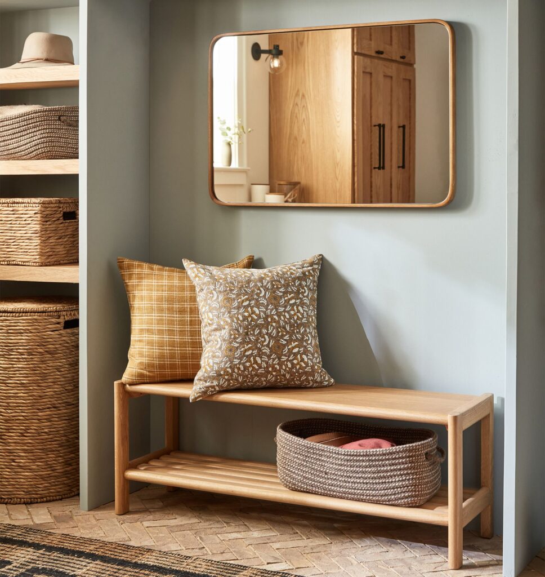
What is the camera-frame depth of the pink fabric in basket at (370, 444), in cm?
302.7
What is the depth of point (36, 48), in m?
3.510
